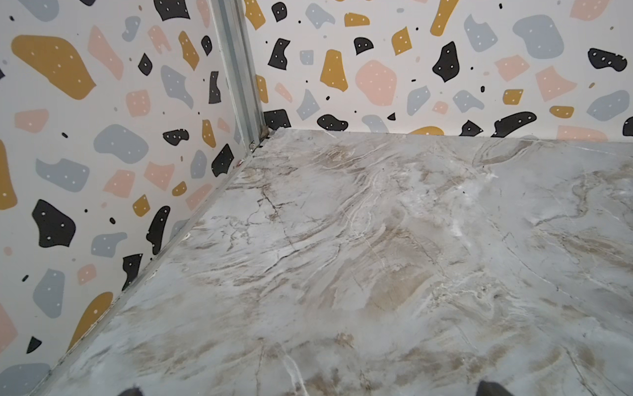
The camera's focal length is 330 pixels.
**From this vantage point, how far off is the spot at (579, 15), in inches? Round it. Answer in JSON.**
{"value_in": 15}

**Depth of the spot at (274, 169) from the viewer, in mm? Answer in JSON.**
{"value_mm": 429}

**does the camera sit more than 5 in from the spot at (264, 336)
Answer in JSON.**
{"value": true}

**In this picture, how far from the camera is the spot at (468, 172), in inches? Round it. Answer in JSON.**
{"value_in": 15}

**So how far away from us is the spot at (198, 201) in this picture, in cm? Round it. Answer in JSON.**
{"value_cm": 46}

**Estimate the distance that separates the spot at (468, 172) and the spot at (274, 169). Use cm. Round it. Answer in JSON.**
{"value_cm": 23}

